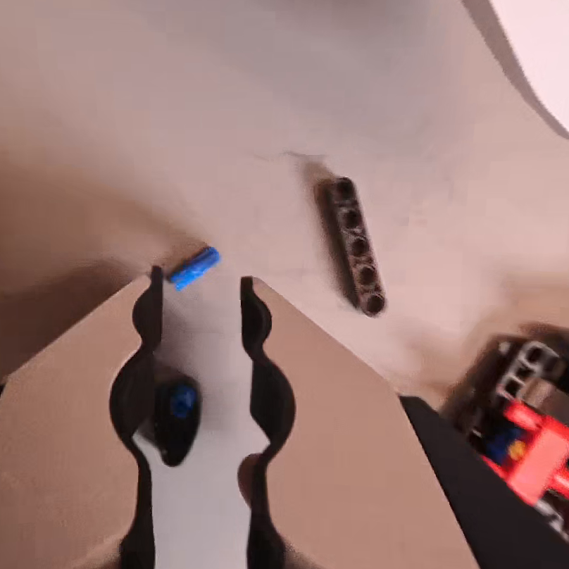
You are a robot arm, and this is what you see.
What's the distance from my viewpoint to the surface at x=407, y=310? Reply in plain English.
The depth is 6.7 inches.
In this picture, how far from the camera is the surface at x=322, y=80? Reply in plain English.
It's 6.7 inches away.
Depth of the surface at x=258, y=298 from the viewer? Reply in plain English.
The camera is 4.8 inches from the surface at x=258, y=298.
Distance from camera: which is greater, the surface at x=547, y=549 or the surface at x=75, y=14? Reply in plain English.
I'd go with the surface at x=75, y=14.
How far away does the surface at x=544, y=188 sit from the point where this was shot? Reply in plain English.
I'd estimate 6.9 inches.
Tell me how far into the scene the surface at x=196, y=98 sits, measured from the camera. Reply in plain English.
Looks like 6.5 inches.
